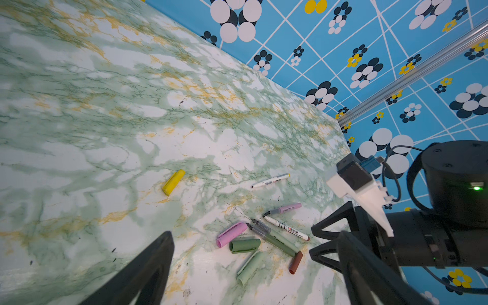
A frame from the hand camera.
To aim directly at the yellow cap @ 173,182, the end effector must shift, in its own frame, down.
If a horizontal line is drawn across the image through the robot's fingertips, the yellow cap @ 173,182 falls above it.
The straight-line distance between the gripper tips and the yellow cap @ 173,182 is 8 inches.
